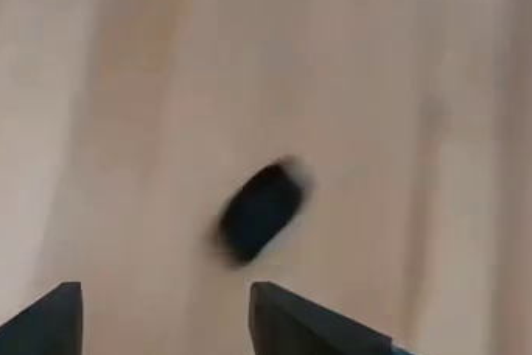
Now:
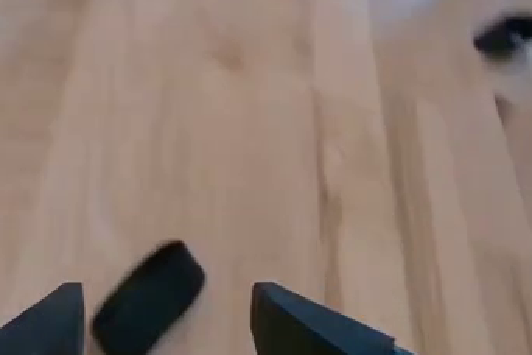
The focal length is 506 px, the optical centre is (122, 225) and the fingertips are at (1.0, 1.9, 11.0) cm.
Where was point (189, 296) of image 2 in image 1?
[295, 209]
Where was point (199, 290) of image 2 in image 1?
[300, 206]
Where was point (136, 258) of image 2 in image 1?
[253, 171]
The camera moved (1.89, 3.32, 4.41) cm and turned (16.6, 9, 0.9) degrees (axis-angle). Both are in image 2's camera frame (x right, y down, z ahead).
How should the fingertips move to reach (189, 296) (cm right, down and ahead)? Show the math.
In image 1: (295, 209)
Lens distortion: small
Corrected for the turn = (295, 209) rotated by (-16.6, -9, -0.9) degrees = (215, 354)
Shift in y = 354 - 296 = 58 px
Pixels from centre = 354 - 225 = 129 px
Depth = (focal length × move down - pixels from centre × move ahead) / shift = (506 × 3.32 - 129 × 4.41) / 58 = (1679.92 - 568.89) / 58 = 1111.03 / 58 = 19.2 cm
Right of the camera = (x - centre x) × depth / focal length = (189 - 122) × 19.2 / 506 = 2.5 cm
Down from the camera = (y - centre y) × depth / focal length = (296 - 225) × 19.2 / 506 = 2.7 cm
Offset = (right, down, depth) - fingertips = (2.5, 2.7, 19.2) - (1.0, 1.9, 11.0) = (1.5, 0.8, 8.2) cm
Between the fingers? no
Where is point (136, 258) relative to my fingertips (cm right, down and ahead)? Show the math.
In image 1: (253, 171)
Lens distortion: small
Corrected for the turn = (253, 171) rotated by (-16.6, -9, -0.9) degrees = (172, 317)
Shift in y = 317 - 258 = 59 px
Pixels from centre = 317 - 225 = 92 px
Depth = (focal length × move down - pixels from centre × move ahead) / shift = (506 × 3.32 - 92 × 4.41) / 59 = (1679.92 - 405.72) / 59 = 1274.2 / 59 = 21.6 cm
Right of the camera = (x - centre x) × depth / focal length = (136 - 122) × 21.6 / 506 = 0.6 cm
Down from the camera = (y - centre y) × depth / focal length = (258 - 225) × 21.6 / 506 = 1.4 cm
Offset = (right, down, depth) - fingertips = (0.6, 1.4, 21.6) - (1.0, 1.9, 11.0) = (-0.4, -0.5, 10.6) cm
Between the fingers? no
